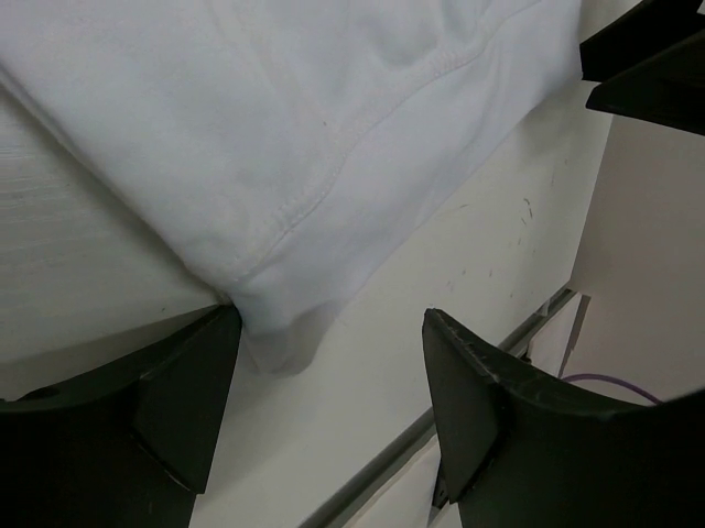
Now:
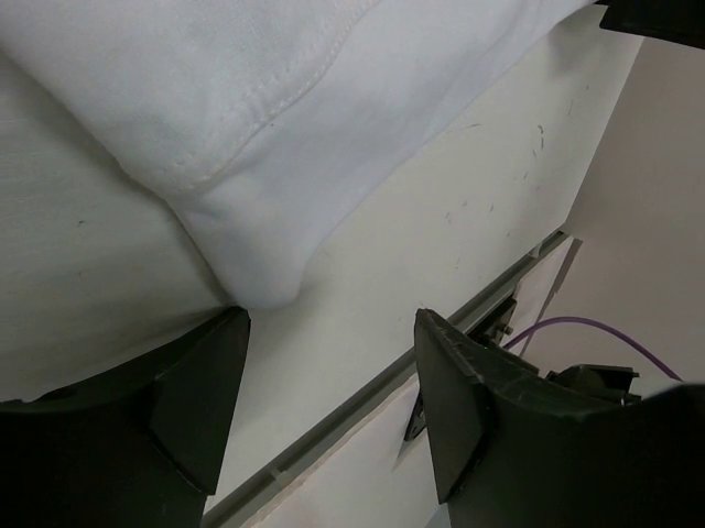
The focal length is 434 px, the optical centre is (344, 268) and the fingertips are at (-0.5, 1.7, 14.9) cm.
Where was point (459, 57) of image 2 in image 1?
[439, 159]
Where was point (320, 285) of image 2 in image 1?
[338, 352]
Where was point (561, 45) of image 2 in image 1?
[533, 132]
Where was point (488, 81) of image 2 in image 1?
[469, 171]
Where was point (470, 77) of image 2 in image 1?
[452, 171]
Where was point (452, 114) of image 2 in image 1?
[440, 201]
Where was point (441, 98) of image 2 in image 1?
[428, 191]
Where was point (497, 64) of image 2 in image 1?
[472, 160]
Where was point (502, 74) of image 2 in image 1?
[479, 165]
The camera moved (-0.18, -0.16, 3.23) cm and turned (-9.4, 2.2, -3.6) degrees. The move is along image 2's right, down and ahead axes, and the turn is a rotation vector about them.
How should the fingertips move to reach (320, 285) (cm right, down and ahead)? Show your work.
Match in image 1: (338, 352)
Lens distortion: small
Corrected for the turn = (338, 352) rotated by (9.4, -2.2, 3.6) degrees = (319, 279)
Parallax in y = 279 - 285 = -6 px, too small to triangulate
Depth ≈ 18.1 cm
Right of the camera = (x - centre x) * depth / focal length = (320 - 344) * 18.1 / 434 = -1.0 cm
Down from the camera = (y - centre y) * depth / focal length = (285 - 268) * 18.1 / 434 = 0.7 cm
Offset = (right, down, depth) - fingertips = (-1.0, 0.7, 18.1) - (-0.5, 1.7, 14.9) = (-0.5, -1.0, 3.2) cm
Between the fingers? no
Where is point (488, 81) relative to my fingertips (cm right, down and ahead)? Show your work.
Match in image 1: (469, 171)
Lens distortion: small
Corrected for the turn = (469, 171) rotated by (9.4, -2.2, 3.6) degrees = (465, 102)
Parallax in x = 465 - 488 = -23 px
Pixels from centre = 465 - 344 = 121 px
Depth = (focal length * move right - pixels from centre * move ahead) / parallax = (434 * (-0.18) - 121 * 3.23) / (-23) = (-78.12 - 390.83) / (-23) = -468.95 / (-23) = 20.4 cm
Right of the camera ≈ 6.9 cm
Down from the camera ≈ -8.9 cm
Offset = (right, down, depth) - fingertips = (6.9, -8.9, 20.4) - (-0.5, 1.7, 14.9) = (7.4, -10.6, 5.5) cm
Between the fingers? no
